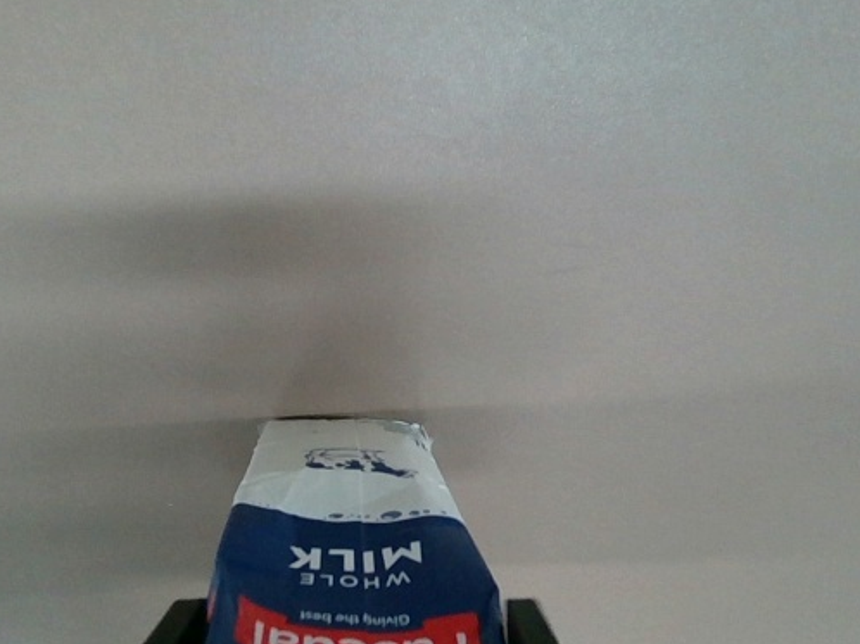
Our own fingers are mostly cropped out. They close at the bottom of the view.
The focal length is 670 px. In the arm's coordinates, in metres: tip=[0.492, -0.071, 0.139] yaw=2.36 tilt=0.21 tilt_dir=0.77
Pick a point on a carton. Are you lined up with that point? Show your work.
Carton: at (353, 608)
Where the gripper would land: (373, 411)
Offset right in the picture ~ 0.002 m
Offset up in the picture ~ 0.028 m (measured parallel to the ground, though from here the point appears below the landing spot)
Picture right, in the arm's axes = (cos(yaw), sin(yaw)) = (cos(2.36), sin(2.36)) = (-0.710, 0.704)
Picture up, in the arm's axes = (-sin(yaw), cos(yaw)) = (-0.704, -0.710)
Move = offset right * picture right + offset up * picture up = 0.002 * (-0.710, 0.704) + 0.028 * (-0.704, -0.710) = (-0.021, -0.018) m
New position = tip + move = (0.492, -0.071) + (-0.021, -0.018) = (0.471, -0.089) m
Length of the move = sqrt((-0.021)**2 + (-0.018)**2) = 0.028 m
Lined up (within 0.02 m)? 0.028 >= 0.02, so no
